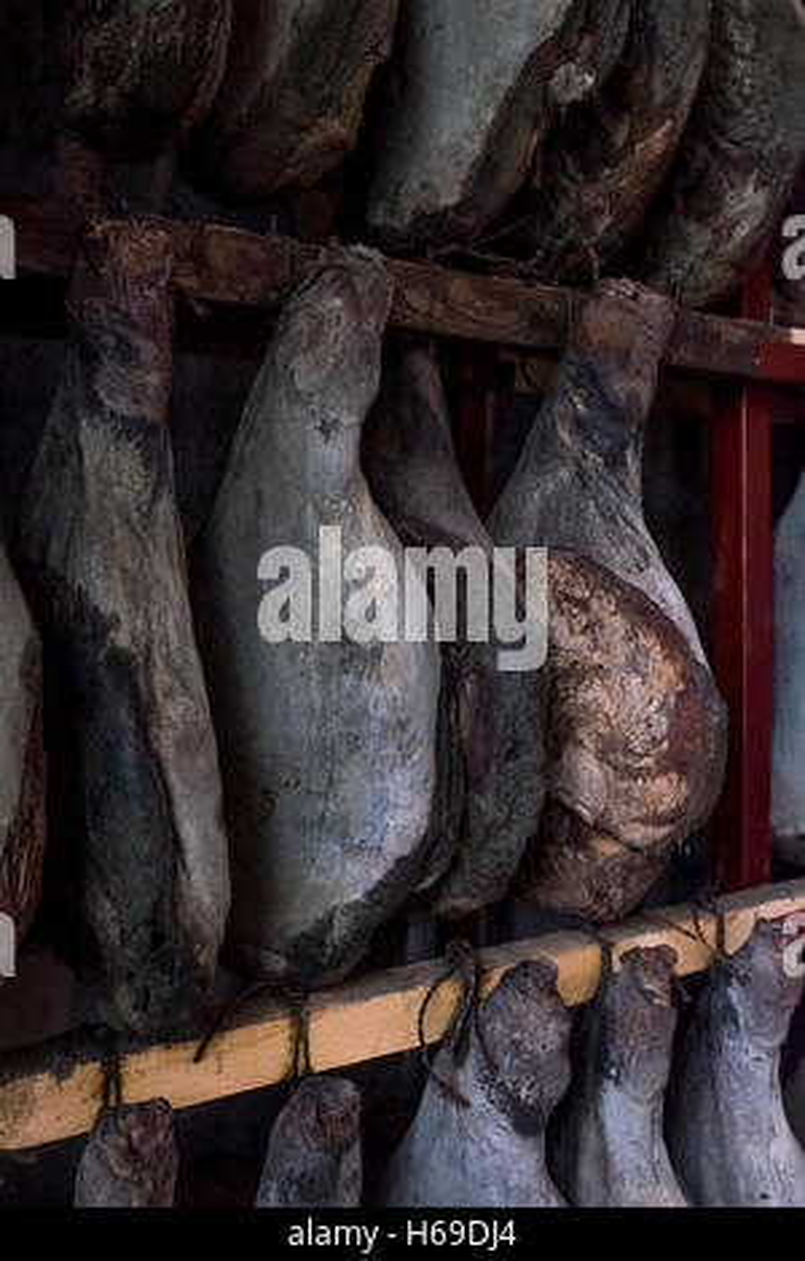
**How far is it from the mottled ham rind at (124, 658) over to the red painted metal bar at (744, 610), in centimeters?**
The distance is about 76.6 centimeters.

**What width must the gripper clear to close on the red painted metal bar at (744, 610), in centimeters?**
The red painted metal bar at (744, 610): about 5.3 centimeters.

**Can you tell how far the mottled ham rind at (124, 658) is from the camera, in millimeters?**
It's 1445 millimeters away.

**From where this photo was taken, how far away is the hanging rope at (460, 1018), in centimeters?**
About 167.9 centimeters from the camera.

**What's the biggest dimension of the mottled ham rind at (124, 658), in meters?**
Around 0.589 meters long.

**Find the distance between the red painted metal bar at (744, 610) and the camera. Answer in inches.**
Its depth is about 78.3 inches.

